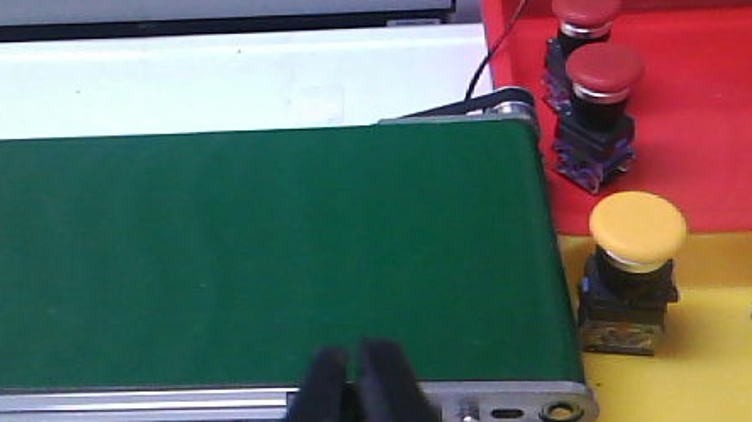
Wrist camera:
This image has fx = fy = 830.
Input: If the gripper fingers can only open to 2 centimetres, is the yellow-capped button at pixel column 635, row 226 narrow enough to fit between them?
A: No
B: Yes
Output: A
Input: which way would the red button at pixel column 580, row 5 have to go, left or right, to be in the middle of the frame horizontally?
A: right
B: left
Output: B
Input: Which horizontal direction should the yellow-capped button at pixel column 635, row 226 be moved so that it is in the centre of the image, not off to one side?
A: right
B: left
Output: B
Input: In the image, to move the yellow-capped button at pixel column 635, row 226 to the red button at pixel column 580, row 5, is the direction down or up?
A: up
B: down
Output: A
